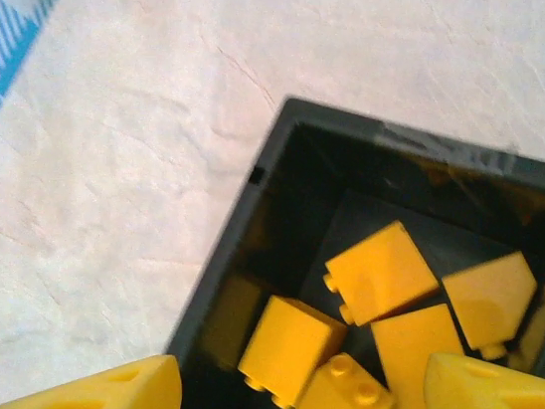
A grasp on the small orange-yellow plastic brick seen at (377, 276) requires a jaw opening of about 3.7 centimeters.
